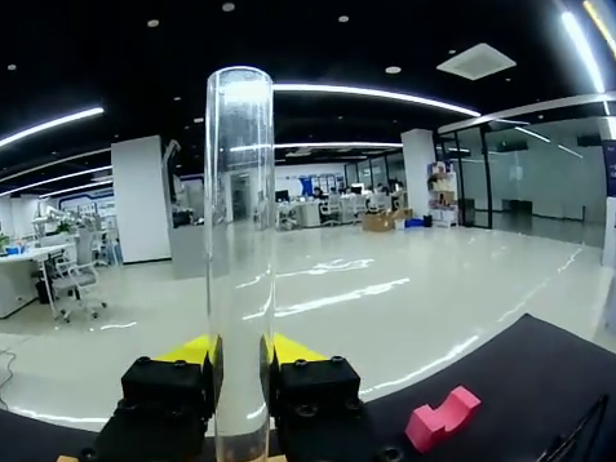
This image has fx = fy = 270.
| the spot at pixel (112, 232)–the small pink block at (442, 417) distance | 5.35 meters |
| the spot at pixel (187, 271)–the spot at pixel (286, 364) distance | 3.76 meters |
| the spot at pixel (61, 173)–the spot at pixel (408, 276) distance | 6.68 meters |
